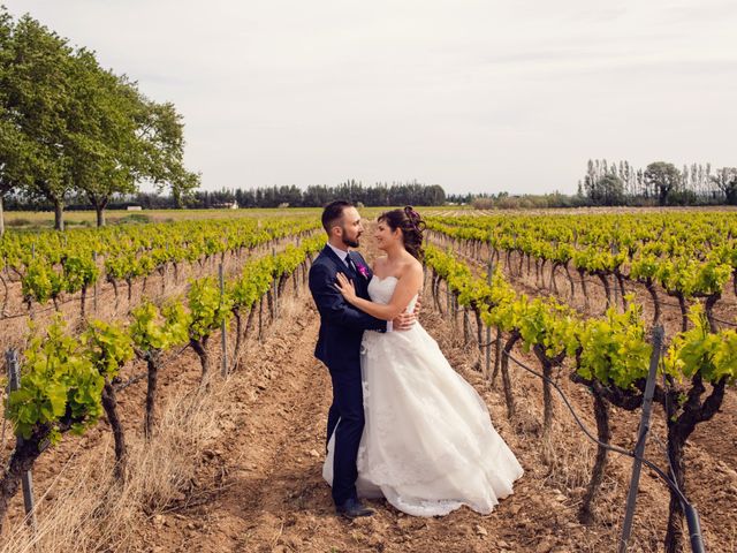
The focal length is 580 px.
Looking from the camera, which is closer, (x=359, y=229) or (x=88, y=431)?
(x=359, y=229)

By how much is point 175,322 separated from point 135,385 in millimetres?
1864

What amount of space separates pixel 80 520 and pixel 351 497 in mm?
1760

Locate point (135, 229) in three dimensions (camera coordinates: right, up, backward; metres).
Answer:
(-11.04, 2.21, -27.61)

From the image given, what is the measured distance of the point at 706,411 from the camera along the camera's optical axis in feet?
10.8

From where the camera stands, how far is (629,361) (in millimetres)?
3717

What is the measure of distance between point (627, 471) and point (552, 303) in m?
1.66

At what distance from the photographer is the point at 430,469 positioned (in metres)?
4.07

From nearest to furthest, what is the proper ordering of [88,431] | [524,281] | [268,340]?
[88,431]
[268,340]
[524,281]

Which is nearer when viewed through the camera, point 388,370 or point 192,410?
point 388,370

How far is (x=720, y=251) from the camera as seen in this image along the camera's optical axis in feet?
36.9

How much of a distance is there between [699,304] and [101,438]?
17.4ft

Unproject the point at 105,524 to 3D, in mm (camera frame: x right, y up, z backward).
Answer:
(-1731, -1632, -3836)

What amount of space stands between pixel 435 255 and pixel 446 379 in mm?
8173

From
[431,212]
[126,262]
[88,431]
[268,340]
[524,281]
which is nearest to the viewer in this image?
[88,431]

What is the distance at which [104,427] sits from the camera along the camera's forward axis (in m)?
5.86

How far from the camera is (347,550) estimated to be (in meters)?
3.71

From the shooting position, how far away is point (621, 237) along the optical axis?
54.5 feet

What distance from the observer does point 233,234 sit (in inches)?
873

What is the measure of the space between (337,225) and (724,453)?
425cm

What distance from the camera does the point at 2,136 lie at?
2162cm

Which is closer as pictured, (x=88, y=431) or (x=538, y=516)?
(x=538, y=516)

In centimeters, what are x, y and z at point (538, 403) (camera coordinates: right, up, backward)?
(189, -142, -649)
